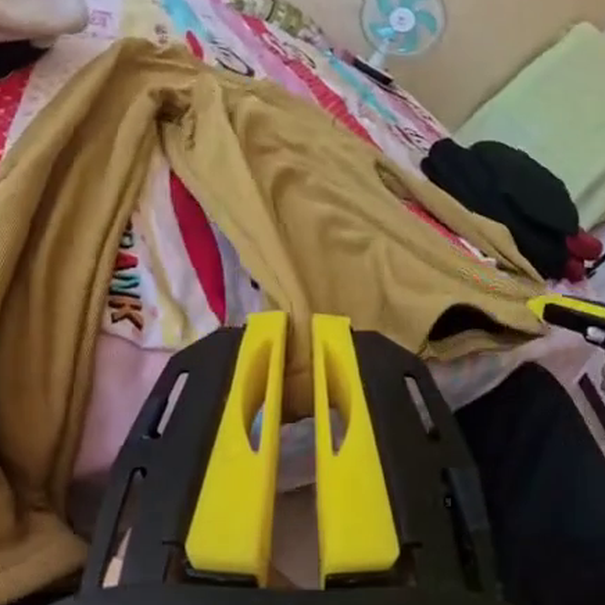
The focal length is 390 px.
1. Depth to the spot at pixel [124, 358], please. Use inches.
Roughly 9.4 inches from the viewpoint.
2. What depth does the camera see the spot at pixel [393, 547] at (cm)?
Looks like 6.0 centimetres.
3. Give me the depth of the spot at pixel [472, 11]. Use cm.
Looks like 178.3 centimetres.
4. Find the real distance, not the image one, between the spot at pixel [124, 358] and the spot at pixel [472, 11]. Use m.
2.552 metres
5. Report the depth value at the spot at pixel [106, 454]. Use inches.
Roughly 8.8 inches.
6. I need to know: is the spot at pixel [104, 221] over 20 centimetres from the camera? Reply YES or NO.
YES
